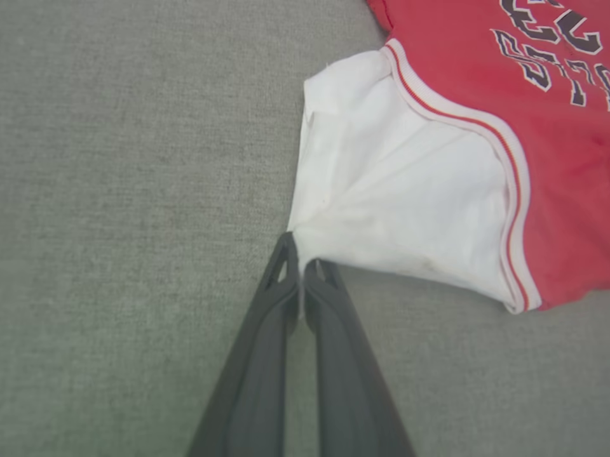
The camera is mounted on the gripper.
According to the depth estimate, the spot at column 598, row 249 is 15 cm from the camera.
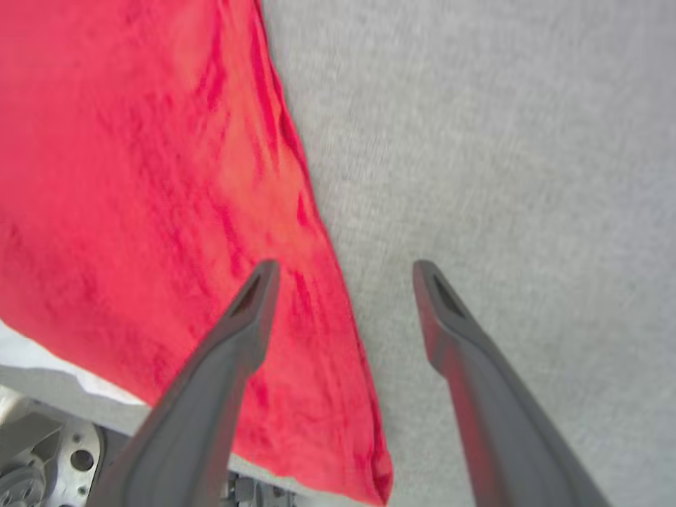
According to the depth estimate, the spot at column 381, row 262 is 16 cm from the camera.
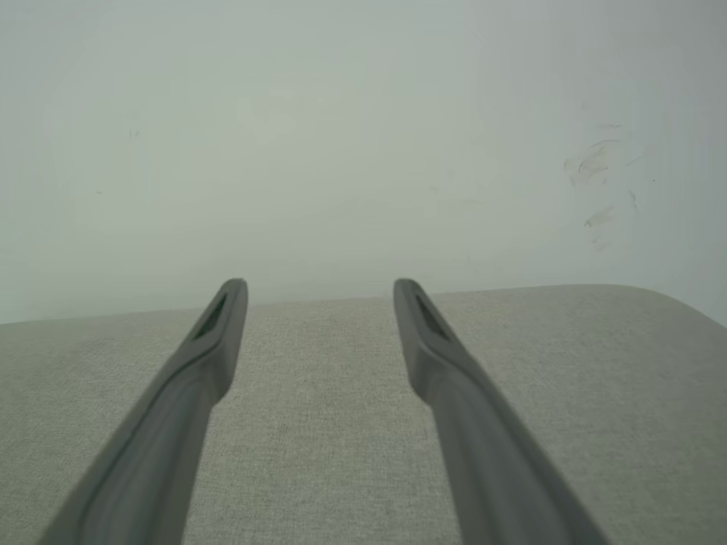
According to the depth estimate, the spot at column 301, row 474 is 25 cm from the camera.
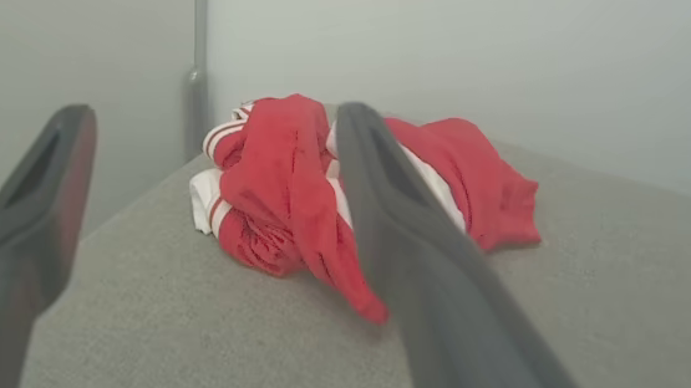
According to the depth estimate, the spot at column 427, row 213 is 8 cm from the camera.
